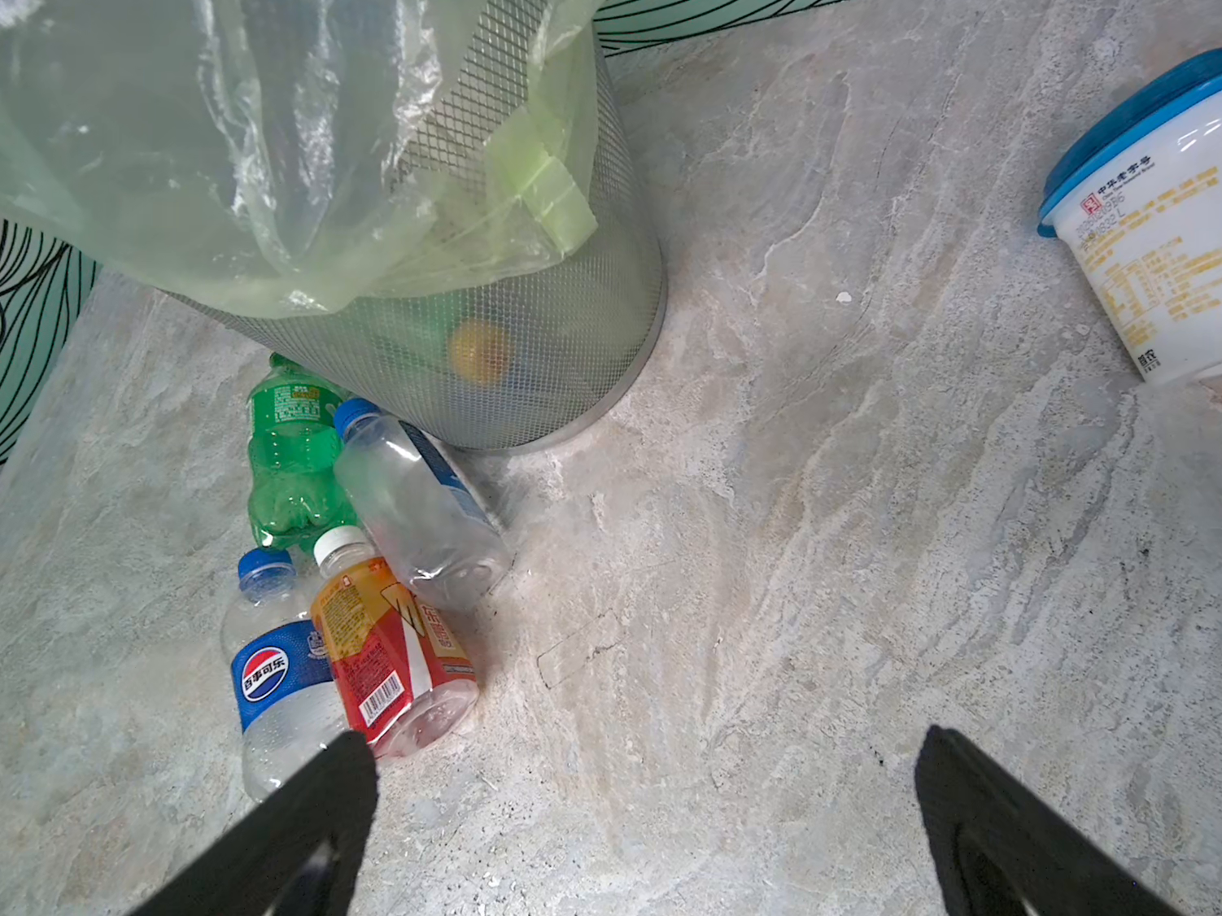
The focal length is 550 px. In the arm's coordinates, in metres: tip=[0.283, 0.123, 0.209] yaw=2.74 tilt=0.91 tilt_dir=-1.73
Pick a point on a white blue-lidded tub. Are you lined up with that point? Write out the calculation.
White blue-lidded tub: pixel (1177, 196)
Where the gripper would land if lowered vertically: (755, 720)
Offset right in the picture ≈ 0.199 m
Offset up in the picture ≈ 0.192 m
Picture right, in the arm's axes = (cos(yaw), sin(yaw)) = (cos(2.74), sin(2.74)) = (-0.920, 0.391)
Picture up, in the arm's axes = (-sin(yaw), cos(yaw)) = (-0.391, -0.920)
Move = offset right · picture right + offset up · picture up = 0.199 · (-0.920, 0.391) + 0.192 · (-0.391, -0.920) = (-0.258, -0.099) m
New position = tip + move = (0.283, 0.123) + (-0.258, -0.099) = (0.025, 0.024) m
Distance to move = √((-0.258)² + (-0.099)²) = 0.276 m
Lined up (within 0.02 m)? 0.276 ≥ 0.02, so no
